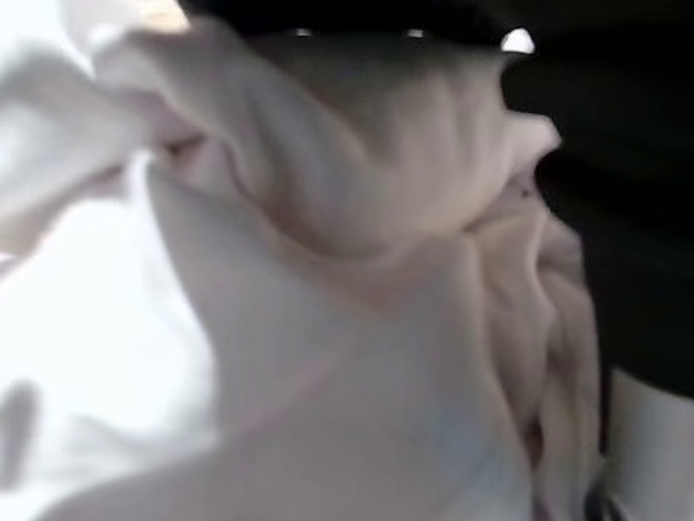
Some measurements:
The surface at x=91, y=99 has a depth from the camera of 91 millimetres.
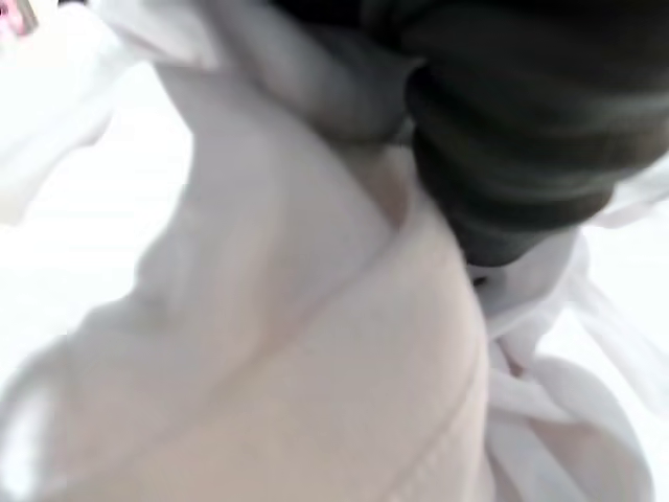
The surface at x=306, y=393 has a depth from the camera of 71 millimetres.
